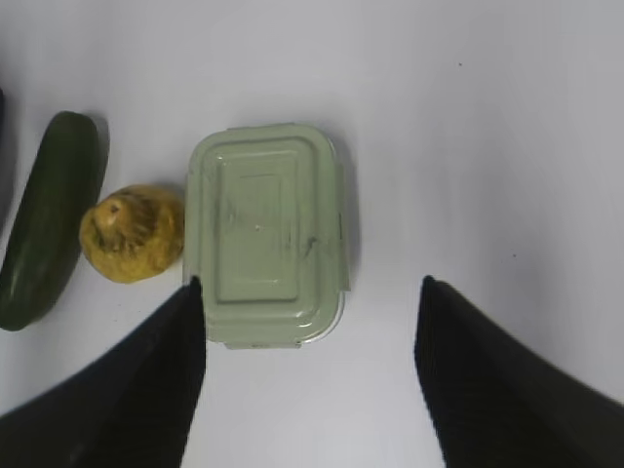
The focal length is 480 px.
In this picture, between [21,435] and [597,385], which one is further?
[597,385]

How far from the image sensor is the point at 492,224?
33.0 cm

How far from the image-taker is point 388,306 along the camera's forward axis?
33.3 centimetres

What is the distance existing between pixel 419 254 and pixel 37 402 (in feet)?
0.945

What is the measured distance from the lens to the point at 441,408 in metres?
0.103

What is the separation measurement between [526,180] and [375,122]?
115 millimetres

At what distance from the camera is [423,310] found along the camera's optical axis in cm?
11.3

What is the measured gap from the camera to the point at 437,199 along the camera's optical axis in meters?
0.341

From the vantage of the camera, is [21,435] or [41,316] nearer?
[21,435]

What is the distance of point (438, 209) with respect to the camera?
0.340 meters

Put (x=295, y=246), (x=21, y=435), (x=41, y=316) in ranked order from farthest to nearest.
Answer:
(x=41, y=316), (x=295, y=246), (x=21, y=435)

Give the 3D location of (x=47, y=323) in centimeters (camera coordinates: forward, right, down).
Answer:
(37.7, -20.8, 8.4)

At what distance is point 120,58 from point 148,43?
28mm

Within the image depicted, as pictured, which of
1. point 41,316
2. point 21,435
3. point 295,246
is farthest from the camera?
point 41,316

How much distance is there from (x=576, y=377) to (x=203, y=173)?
27.0cm

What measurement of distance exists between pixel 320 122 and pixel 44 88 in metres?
0.250

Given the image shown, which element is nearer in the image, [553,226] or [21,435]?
[21,435]

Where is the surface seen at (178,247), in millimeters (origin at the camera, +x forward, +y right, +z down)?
(343, -97, 22)

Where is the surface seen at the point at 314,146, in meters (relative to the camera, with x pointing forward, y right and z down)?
(0.303, 0.000, -0.044)

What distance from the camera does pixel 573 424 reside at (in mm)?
65

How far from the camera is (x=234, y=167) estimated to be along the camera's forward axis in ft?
1.014

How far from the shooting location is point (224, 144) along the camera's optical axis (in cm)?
31.5

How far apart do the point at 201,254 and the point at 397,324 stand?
140mm
